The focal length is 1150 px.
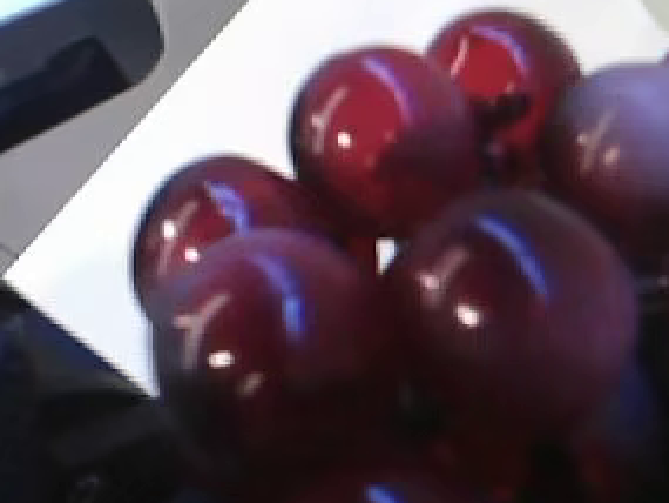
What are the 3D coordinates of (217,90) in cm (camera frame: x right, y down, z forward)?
(-8.2, -11.2, 79.7)

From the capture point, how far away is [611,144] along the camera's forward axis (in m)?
0.116

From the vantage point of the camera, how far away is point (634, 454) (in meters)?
0.111

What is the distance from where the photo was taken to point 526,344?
0.101 meters

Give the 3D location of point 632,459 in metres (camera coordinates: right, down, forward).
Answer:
(0.028, 0.019, 0.112)

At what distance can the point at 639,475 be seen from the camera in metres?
0.112

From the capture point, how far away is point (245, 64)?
2.605 ft

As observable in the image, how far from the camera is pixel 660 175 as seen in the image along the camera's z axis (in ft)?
0.375

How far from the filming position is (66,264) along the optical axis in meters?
0.800

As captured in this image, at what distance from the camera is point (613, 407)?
0.109 m

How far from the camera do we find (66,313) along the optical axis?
0.772m

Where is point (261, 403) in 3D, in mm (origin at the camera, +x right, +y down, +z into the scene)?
(-6, 13, 103)
